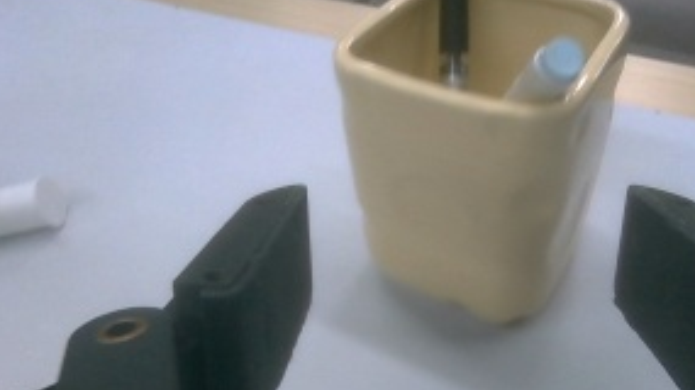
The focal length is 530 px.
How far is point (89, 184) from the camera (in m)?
0.298
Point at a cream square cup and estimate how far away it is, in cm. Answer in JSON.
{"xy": [474, 164], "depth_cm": 15.9}
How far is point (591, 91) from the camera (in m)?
0.152
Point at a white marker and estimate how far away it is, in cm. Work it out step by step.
Location: (542, 81)
Endpoints: (530, 101), (574, 39)
Size in pixels = √((574 − 530)² + (101 − 39)²) = 76 px
Physical size ≈ 1.9 cm
Distance = focal length × physical size ÷ size in pixels = 530 × 1.9 ÷ 76 = 13.2 cm
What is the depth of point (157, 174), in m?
0.302
